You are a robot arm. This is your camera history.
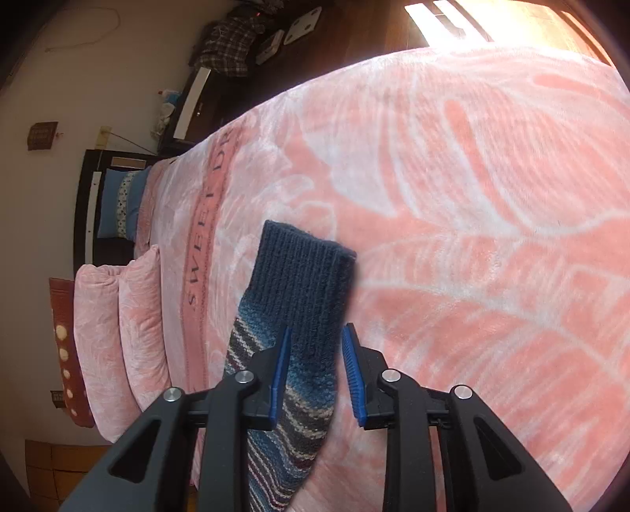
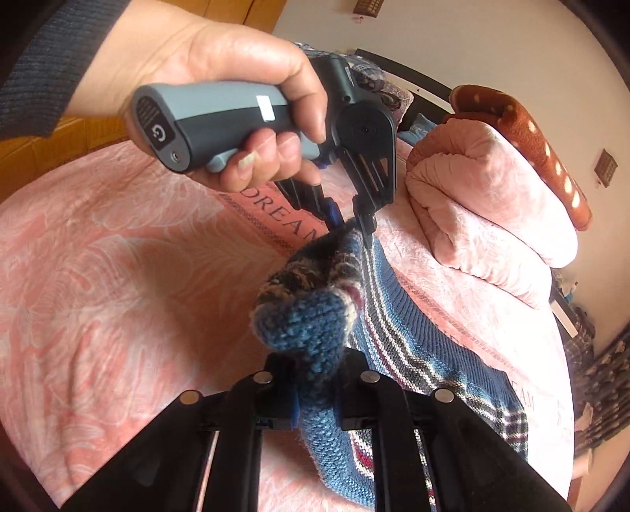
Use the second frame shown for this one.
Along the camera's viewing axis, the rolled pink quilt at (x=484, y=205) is 43.4 cm out.
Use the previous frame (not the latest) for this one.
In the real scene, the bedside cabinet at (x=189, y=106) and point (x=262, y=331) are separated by 128.6 cm, point to point.
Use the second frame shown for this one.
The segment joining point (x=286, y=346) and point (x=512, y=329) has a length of 65.2 cm.
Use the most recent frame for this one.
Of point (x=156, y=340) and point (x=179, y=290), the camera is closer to point (x=156, y=340).
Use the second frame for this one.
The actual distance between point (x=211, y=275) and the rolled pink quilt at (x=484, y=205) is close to 55.2 cm.
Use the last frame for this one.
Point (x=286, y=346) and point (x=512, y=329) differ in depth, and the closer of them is point (x=286, y=346).
